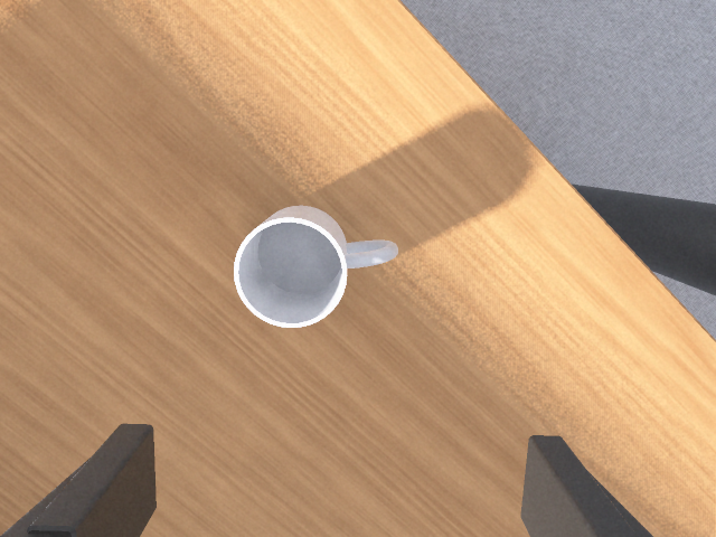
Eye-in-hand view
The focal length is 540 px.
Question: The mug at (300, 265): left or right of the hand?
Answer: left

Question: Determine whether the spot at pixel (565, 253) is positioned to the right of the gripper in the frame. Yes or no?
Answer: Yes.

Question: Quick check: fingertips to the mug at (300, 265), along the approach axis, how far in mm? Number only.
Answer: 311

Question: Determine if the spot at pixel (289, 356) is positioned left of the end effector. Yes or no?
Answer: Yes.

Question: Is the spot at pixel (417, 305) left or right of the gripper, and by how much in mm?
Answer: right: 56

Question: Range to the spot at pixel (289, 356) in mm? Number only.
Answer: 442

